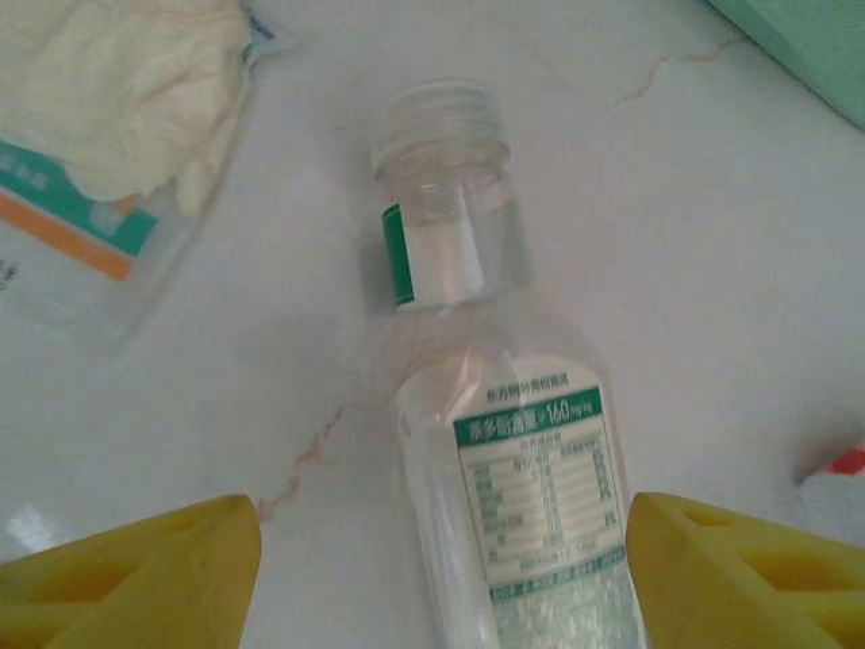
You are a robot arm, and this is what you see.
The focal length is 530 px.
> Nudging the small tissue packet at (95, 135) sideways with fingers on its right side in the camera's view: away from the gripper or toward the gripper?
away from the gripper
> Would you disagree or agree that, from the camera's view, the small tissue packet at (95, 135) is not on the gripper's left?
disagree
